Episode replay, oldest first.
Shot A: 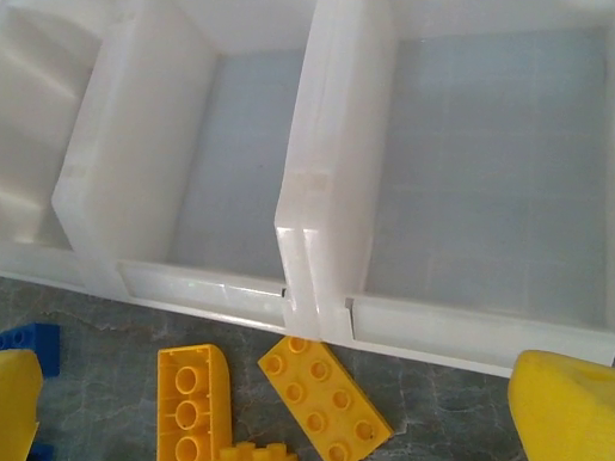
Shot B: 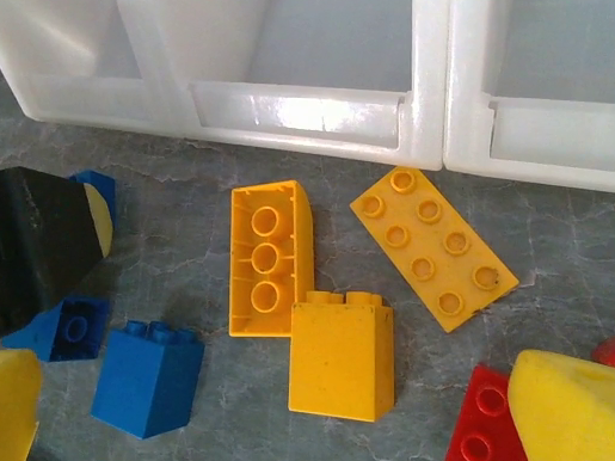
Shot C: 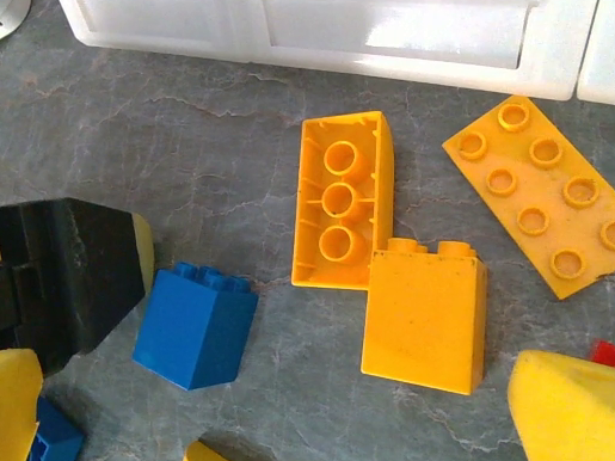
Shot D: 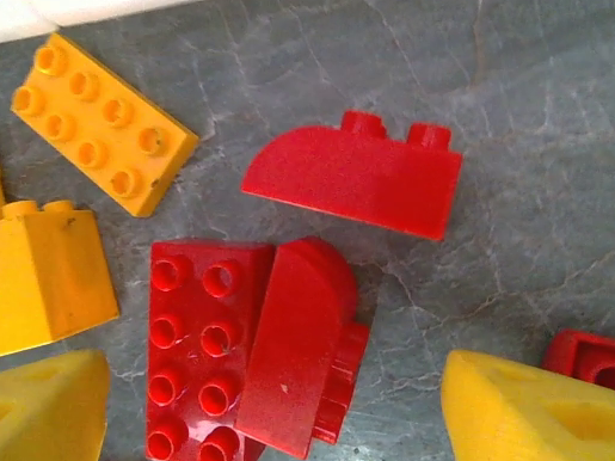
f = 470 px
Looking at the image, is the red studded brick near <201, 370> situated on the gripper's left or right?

Left

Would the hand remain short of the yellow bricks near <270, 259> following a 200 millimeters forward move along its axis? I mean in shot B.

No

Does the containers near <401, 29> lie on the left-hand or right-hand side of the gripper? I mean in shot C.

Right

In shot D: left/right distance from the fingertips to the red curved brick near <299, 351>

Right 5 millimeters

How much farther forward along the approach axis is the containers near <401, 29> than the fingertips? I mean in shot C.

92 millimeters

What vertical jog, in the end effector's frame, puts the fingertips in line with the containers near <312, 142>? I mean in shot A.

Up 13 millimeters

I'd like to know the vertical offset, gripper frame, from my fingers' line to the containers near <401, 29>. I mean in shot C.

Up 56 millimeters

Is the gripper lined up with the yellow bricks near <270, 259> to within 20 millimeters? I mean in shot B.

No

